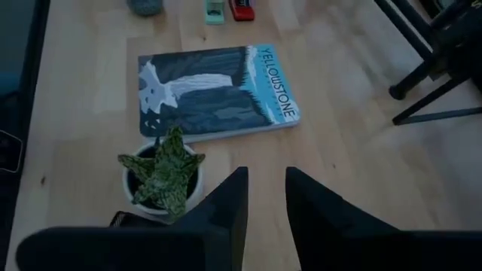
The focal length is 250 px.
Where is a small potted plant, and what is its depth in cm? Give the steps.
Pixel: (163, 177)
Opposite edges: (128, 198), (203, 158)
Span in the image = sqrt((203 - 128)^2 + (198 - 158)^2) = 85 px
Physical span: about 7.7 cm
Depth = focal length * physical span / span in the image = 250 * 7.7 / 85 = 22.6 cm
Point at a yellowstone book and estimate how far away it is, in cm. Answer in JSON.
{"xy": [215, 89], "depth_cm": 36.7}
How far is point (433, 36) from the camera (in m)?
0.320
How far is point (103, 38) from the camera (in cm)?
38.5
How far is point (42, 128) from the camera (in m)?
0.314
